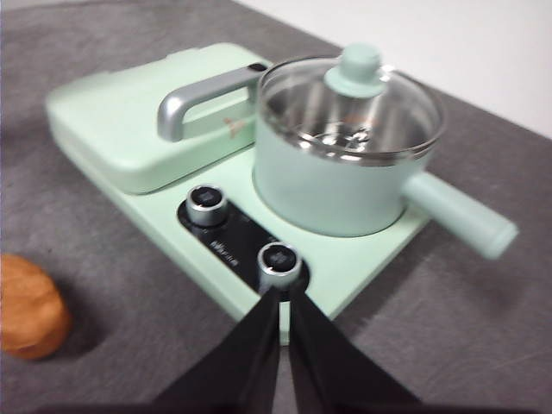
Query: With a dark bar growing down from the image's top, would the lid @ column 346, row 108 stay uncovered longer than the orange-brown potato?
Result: no
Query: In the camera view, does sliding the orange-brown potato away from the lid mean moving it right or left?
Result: left
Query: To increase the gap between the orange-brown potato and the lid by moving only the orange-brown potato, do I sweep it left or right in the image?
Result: left
